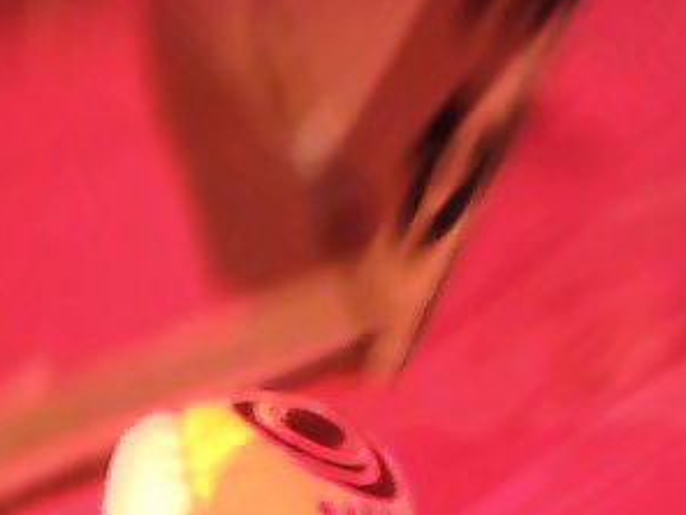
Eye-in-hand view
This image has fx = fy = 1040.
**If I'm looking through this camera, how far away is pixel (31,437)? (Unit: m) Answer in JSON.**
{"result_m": 0.178}

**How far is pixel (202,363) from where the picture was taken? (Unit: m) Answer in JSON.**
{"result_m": 0.198}

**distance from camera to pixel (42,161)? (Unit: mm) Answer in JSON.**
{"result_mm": 190}

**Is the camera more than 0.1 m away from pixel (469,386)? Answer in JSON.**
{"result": true}

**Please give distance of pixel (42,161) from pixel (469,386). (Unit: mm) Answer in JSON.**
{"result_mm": 103}

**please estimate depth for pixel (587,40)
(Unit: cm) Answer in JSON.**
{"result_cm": 32.6}

